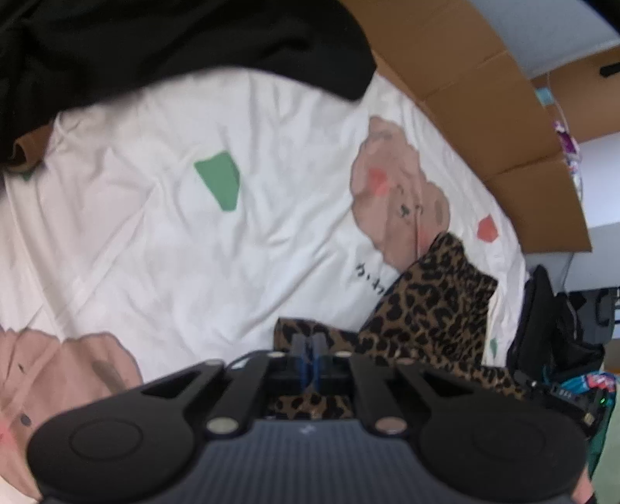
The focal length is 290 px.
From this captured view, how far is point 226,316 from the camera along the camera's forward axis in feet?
0.725

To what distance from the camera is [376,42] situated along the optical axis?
1.232 feet

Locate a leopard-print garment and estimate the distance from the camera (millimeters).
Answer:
(434, 314), 296 millimeters

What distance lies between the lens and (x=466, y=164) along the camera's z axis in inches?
18.89

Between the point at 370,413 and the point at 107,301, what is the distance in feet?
0.662

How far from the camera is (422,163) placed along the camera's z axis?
364 millimetres

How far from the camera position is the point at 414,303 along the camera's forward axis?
287 millimetres

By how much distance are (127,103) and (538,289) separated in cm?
78.8

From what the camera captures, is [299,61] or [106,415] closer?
[106,415]

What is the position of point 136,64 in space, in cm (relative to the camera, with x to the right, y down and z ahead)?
(-14.6, -17.8, 16.3)

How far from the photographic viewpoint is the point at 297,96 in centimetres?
27.3

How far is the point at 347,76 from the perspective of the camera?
28.6 centimetres

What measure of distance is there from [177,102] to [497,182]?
561 millimetres

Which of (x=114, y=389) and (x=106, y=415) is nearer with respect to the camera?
(x=106, y=415)

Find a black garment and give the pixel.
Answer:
(155, 43)

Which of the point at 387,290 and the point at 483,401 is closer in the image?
the point at 483,401

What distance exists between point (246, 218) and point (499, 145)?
0.483m

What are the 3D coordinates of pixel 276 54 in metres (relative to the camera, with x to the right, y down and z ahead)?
(-0.033, -0.234, 0.240)

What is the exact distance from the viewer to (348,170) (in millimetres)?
296

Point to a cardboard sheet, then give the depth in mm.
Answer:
(484,97), 357 mm
